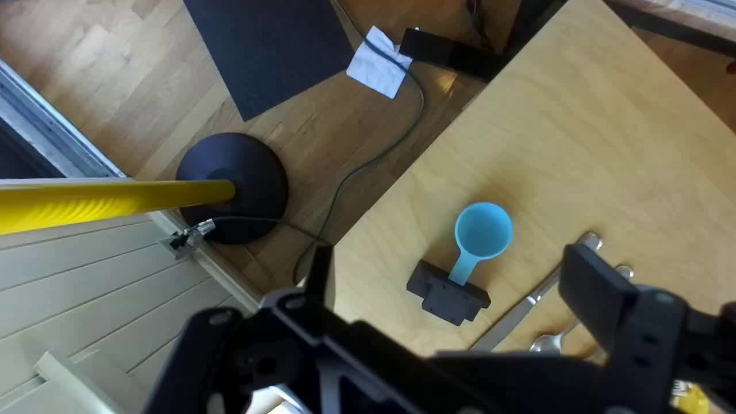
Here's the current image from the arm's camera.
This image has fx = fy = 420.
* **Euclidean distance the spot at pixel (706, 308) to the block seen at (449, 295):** 34 cm
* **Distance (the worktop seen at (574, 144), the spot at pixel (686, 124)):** 14 cm
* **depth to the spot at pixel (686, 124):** 53 cm
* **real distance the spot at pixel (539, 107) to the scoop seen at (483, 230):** 17 cm
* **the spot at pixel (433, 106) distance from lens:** 128 cm
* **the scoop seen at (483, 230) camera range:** 53 cm
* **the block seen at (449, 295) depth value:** 52 cm
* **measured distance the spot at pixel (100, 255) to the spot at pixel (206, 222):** 35 cm
